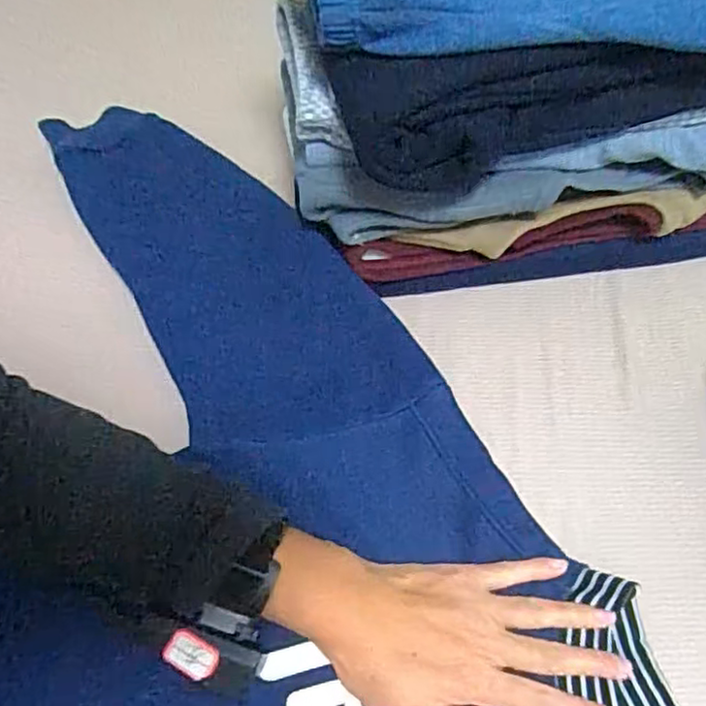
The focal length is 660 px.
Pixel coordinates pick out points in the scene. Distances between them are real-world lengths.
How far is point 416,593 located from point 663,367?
0.850 ft

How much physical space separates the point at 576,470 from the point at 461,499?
103 millimetres

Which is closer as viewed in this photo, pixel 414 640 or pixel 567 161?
pixel 414 640

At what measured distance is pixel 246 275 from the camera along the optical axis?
1.701 ft

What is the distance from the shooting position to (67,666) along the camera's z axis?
40.6cm

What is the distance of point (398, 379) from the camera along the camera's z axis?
1.532ft

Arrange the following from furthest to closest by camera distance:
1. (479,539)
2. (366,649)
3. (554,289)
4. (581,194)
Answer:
(554,289)
(581,194)
(479,539)
(366,649)

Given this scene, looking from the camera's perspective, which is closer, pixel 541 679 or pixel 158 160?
pixel 541 679

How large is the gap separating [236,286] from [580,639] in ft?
1.128

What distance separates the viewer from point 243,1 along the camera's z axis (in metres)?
1.146

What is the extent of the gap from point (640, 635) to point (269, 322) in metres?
0.327

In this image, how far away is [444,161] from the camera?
425 millimetres

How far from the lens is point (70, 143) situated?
59.0cm

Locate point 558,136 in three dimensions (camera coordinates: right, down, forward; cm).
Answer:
(13.5, -14.2, 42.7)

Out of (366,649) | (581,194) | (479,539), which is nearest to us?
(366,649)

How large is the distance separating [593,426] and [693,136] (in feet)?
0.710

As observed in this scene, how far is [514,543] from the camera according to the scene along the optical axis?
0.417 meters

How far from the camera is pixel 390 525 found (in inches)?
16.77

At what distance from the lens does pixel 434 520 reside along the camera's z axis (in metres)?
0.427

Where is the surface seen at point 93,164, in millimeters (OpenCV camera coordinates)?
(-211, -154, 572)

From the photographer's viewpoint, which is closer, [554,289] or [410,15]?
[410,15]

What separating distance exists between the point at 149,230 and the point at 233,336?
0.116m

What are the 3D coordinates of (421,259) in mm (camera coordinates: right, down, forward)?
(52, -70, 495)
